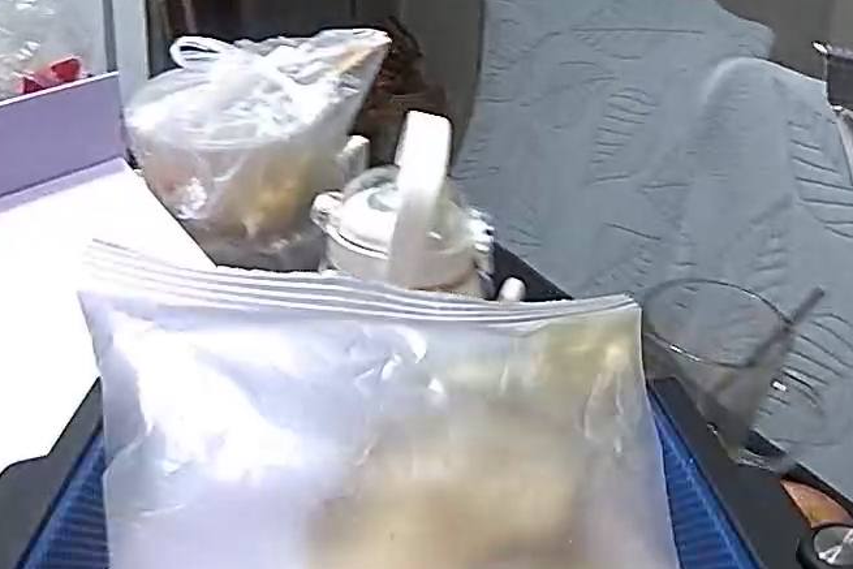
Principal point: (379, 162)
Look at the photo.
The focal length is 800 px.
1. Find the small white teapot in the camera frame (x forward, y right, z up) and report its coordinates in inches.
15.0, 0.4, -1.0
